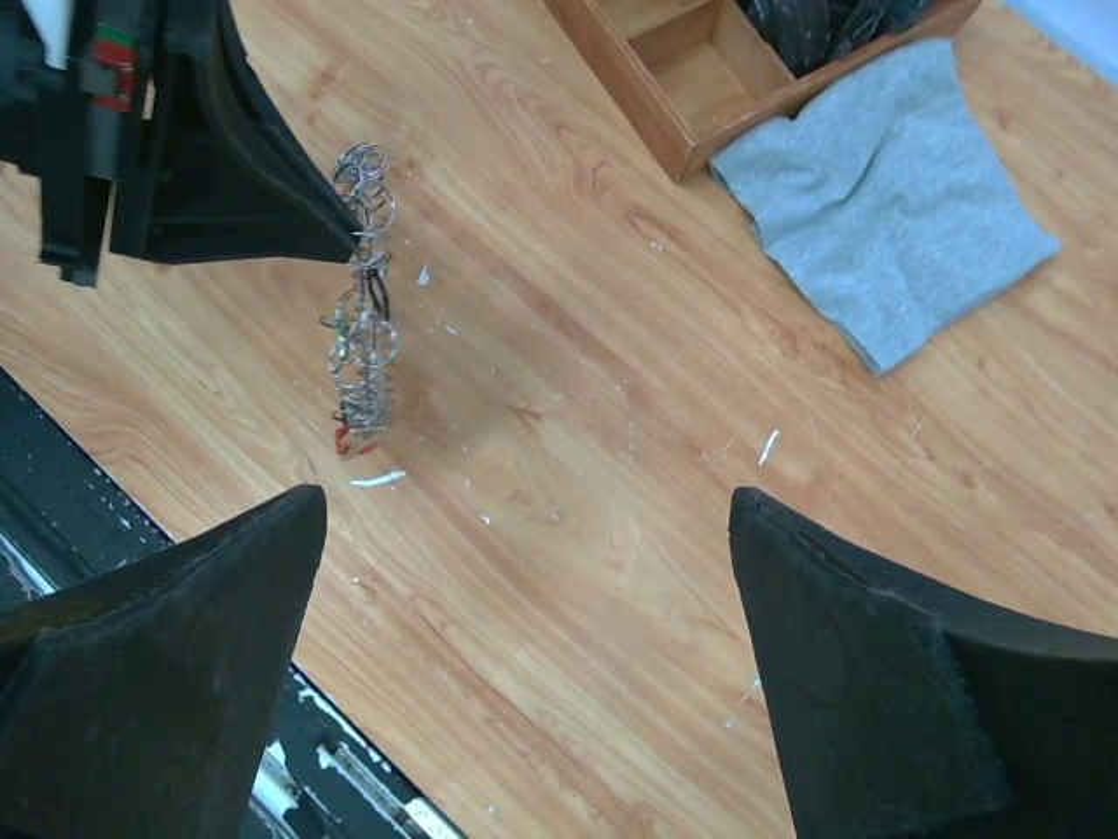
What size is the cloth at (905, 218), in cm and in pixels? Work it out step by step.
Real size ≈ 17.7 cm
Edge pixels: (822, 93), (967, 312)
Size in pixels = √((967 - 822)² + (312 - 93)²) = 263 px
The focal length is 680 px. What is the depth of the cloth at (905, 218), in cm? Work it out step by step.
Distance from the camera = focal length · real size / size in pixels = 680 · 17.7 / 263 = 45.8 cm
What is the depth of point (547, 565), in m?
0.418
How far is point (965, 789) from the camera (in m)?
0.067
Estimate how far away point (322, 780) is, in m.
0.384
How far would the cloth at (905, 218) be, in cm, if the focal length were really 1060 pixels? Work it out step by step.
Distance from the camera = focal length · real size / size in pixels = 1060 · 17.7 / 263 = 71.3 cm
